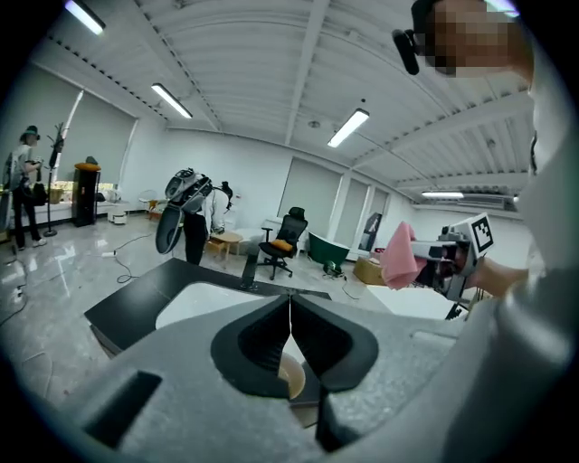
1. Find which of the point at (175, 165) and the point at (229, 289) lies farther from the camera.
The point at (175, 165).
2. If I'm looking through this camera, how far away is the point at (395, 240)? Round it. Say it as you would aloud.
Twenty-one centimetres.
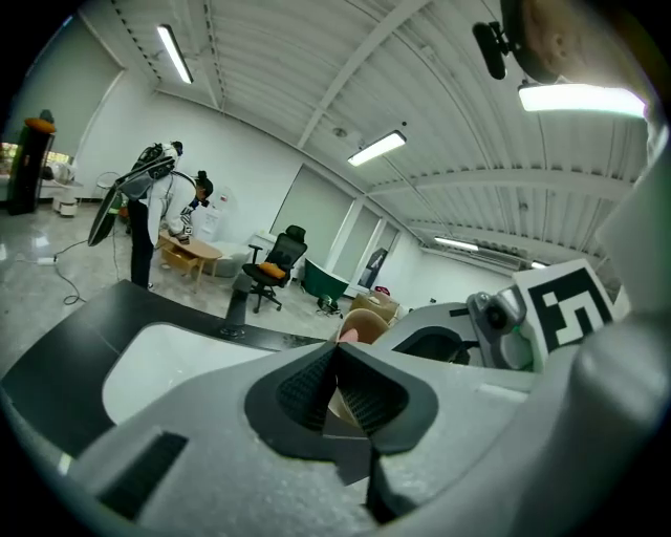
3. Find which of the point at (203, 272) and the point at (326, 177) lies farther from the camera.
The point at (326, 177).
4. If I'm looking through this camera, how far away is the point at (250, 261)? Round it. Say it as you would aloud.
Two hundred fifty-four centimetres.
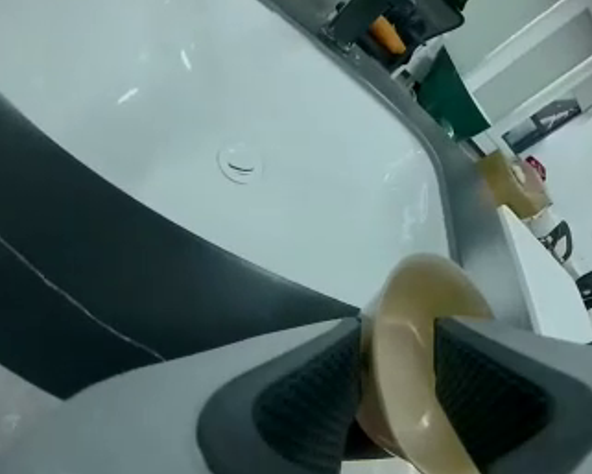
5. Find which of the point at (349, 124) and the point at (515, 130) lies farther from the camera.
The point at (515, 130).
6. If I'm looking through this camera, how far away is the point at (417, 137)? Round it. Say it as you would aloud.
Thirty-seven centimetres.
